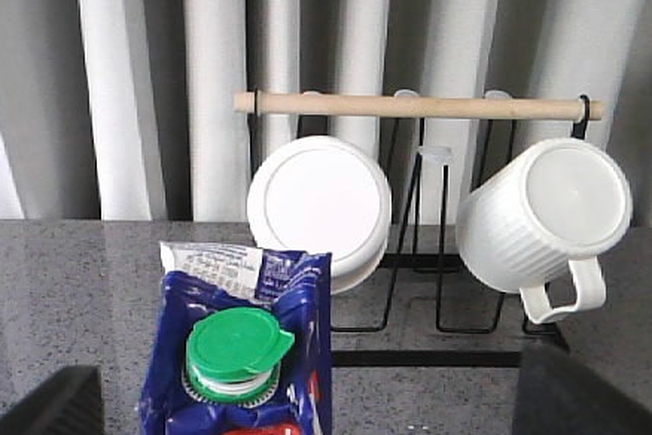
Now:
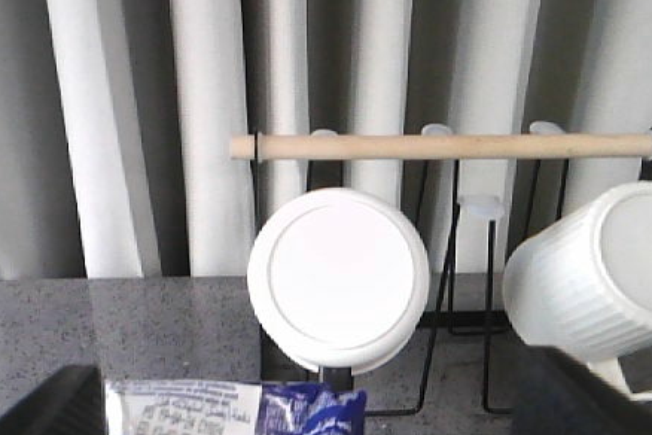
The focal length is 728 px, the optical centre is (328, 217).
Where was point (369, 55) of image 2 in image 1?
[353, 30]
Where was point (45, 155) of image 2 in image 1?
[69, 110]
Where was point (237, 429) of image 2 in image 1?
[247, 274]
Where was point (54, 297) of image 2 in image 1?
[75, 234]
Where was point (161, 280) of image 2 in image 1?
[167, 223]
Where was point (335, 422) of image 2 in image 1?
[311, 268]
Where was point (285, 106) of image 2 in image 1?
[279, 72]
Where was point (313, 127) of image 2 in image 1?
[303, 88]
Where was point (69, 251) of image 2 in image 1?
[86, 195]
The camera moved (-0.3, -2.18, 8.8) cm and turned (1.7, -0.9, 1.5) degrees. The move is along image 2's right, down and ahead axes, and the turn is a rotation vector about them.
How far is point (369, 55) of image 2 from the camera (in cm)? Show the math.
In image 1: (353, 30)
Lens distortion: small
Corrected for the turn = (353, 30) rotated by (-1.7, 0.9, -1.5) degrees = (360, 52)
Parallax in x = 360 - 369 = -9 px, too small to triangulate
Depth ≈ 50.4 cm
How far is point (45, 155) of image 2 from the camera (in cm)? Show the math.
In image 1: (69, 110)
Lens distortion: small
Corrected for the turn = (69, 110) rotated by (-1.7, 0.9, -1.5) degrees = (80, 139)
Parallax in x = 80 - 45 = 35 px
Pixels from centre = 80 - 328 = -248 px
Depth = (focal length * move right - pixels from centre * move ahead) / parallax = (728 * (-0.3) - (-248) * 8.8) / 35 = (-218.4 - (-2182.4)) / 35 = 1964 / 35 = 56.1 cm
